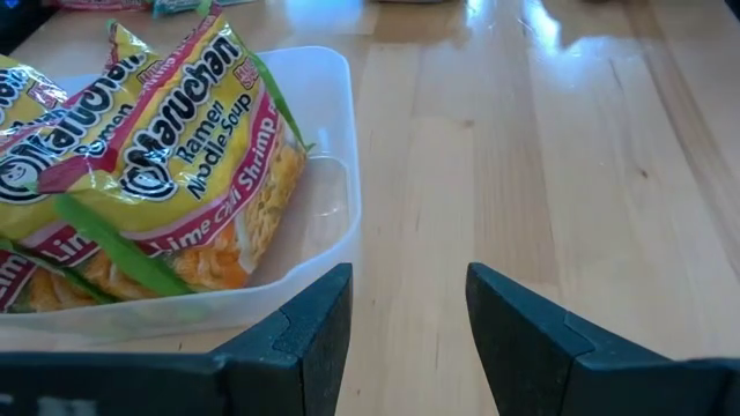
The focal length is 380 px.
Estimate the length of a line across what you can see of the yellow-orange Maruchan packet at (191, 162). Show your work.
Actual size ≈ 9.7 cm
Endpoints: (135, 105), (269, 241)
Size in pixels = √((269 − 135)² + (241 − 105)²) = 191 px
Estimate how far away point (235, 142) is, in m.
0.196
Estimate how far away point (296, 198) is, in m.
0.259
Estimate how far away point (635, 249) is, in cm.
22.0
